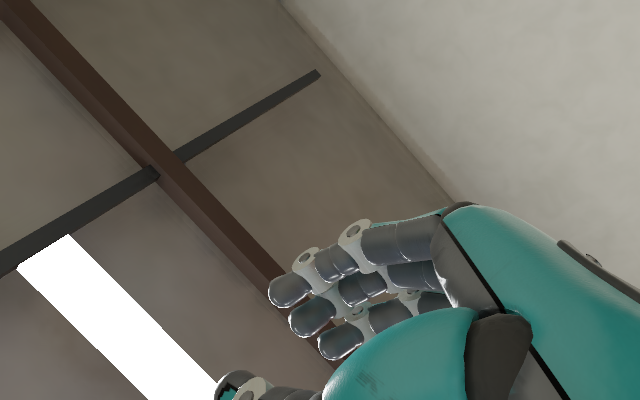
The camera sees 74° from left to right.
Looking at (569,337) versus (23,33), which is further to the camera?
(23,33)

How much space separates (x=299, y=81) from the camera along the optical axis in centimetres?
441.2

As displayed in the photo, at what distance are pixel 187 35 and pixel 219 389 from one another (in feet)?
14.402

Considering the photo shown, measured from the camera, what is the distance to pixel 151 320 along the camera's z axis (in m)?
2.206

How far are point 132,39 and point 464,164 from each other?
3927 millimetres

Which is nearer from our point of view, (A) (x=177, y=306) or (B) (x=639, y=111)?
(A) (x=177, y=306)

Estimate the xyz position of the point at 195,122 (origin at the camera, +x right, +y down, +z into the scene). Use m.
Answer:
(-1.040, -0.648, 3.546)

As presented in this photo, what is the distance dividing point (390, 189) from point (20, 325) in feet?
11.946

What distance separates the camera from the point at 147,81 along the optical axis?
344.2cm

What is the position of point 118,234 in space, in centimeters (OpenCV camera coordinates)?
(-128.4, 22.0, 270.5)

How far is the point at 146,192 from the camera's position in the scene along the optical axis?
2.965m

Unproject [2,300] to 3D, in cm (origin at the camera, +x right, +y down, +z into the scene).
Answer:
(-163.0, 51.6, 217.8)

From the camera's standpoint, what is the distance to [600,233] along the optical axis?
5.005 m

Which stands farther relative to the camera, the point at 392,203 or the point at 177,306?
the point at 392,203

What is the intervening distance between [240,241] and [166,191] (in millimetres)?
616

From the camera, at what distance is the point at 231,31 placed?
4.446 metres

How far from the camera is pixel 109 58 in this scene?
10.892 ft

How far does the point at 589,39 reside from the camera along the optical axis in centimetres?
412.9

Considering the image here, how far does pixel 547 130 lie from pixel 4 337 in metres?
5.058

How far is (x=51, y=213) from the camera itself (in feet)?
8.271

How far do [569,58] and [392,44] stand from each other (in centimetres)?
185.3

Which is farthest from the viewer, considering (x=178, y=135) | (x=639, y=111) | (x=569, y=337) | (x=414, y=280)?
(x=639, y=111)

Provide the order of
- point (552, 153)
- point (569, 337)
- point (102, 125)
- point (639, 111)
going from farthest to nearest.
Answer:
point (552, 153), point (639, 111), point (102, 125), point (569, 337)
